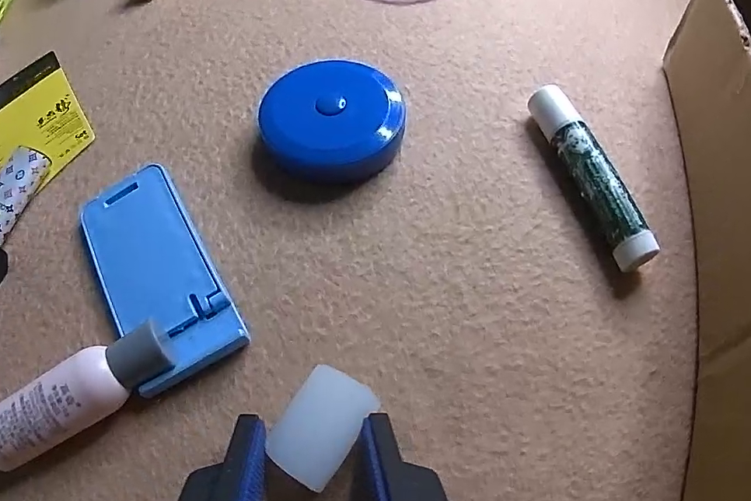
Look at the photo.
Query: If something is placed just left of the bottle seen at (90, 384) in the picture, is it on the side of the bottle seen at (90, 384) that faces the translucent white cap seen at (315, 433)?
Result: no
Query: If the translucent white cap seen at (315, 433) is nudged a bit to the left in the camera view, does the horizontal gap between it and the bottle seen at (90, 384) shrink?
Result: yes
